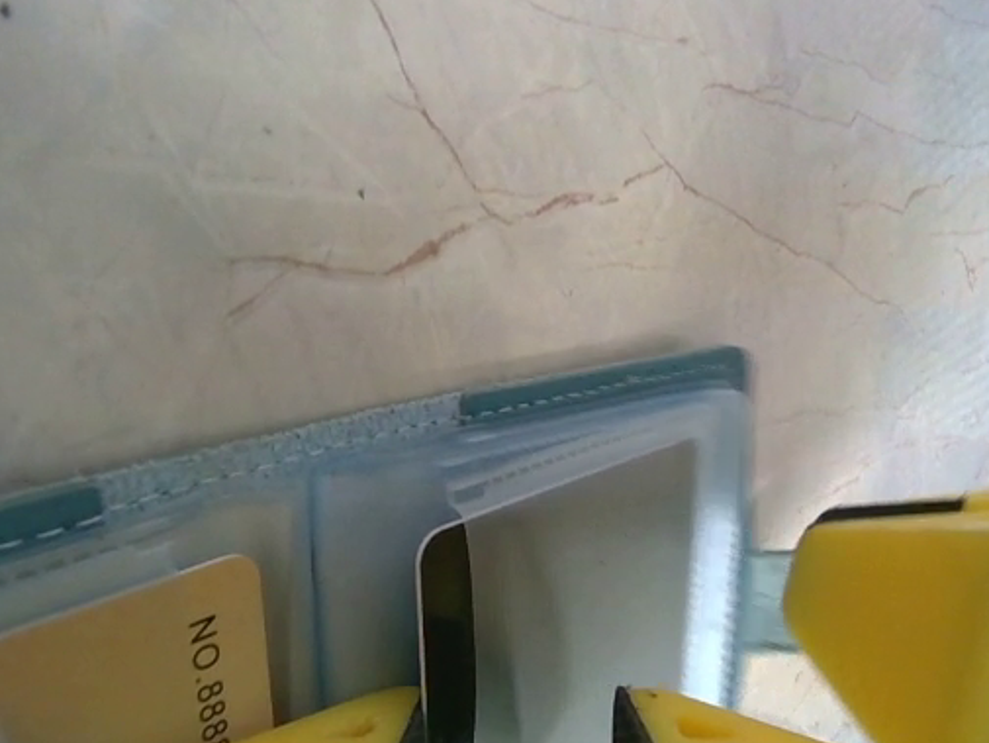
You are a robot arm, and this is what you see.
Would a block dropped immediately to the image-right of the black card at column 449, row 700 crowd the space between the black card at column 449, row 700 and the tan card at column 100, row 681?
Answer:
no
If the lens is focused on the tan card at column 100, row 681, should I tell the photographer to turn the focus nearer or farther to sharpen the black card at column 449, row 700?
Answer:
farther
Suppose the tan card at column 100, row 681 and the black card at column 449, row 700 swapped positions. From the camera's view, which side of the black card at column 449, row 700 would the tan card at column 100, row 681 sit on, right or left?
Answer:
right
